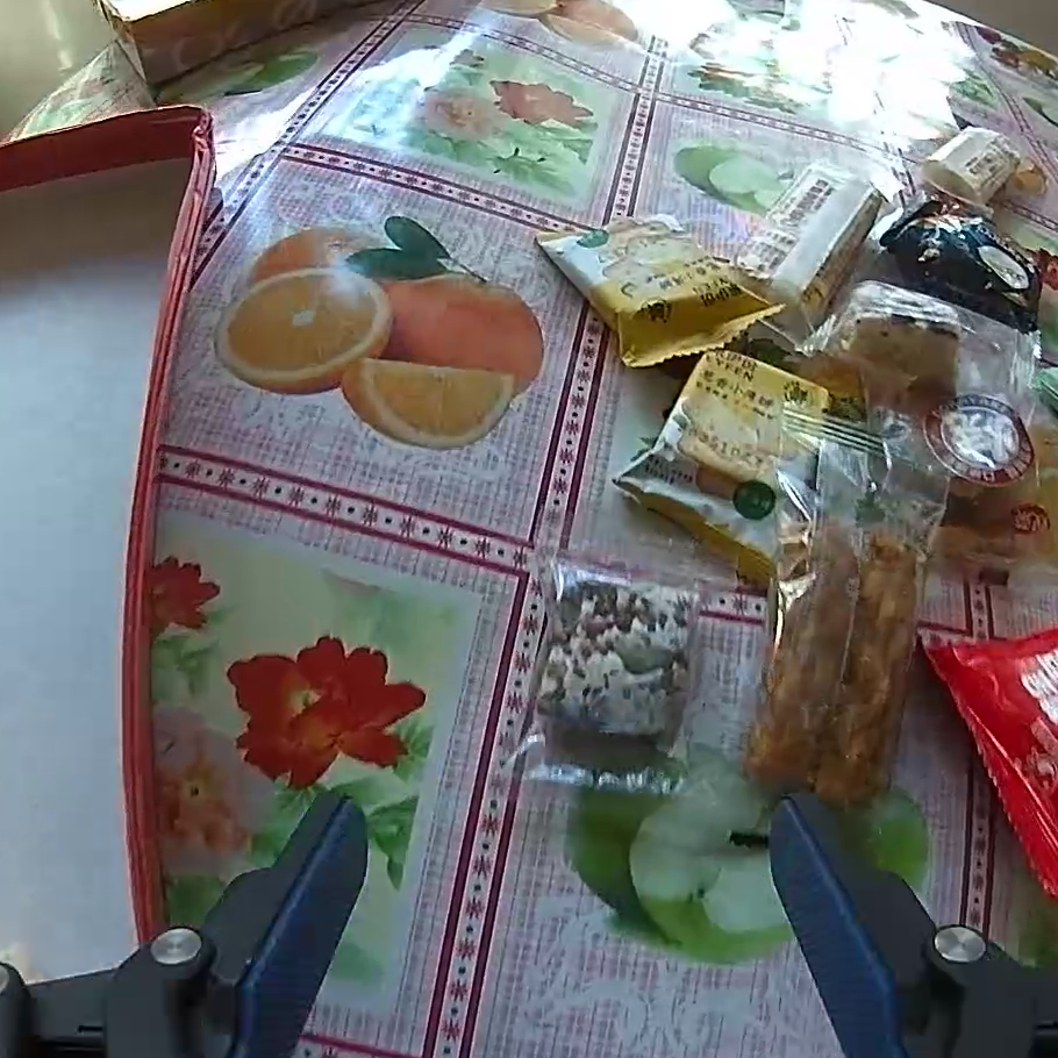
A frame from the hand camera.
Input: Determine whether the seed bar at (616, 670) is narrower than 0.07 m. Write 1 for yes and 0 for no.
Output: 1
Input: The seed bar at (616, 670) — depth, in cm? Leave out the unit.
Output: 14
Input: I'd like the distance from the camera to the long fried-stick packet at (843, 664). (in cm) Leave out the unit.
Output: 14
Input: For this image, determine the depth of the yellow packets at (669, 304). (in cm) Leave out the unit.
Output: 17
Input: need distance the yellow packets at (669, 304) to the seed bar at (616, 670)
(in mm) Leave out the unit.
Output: 100
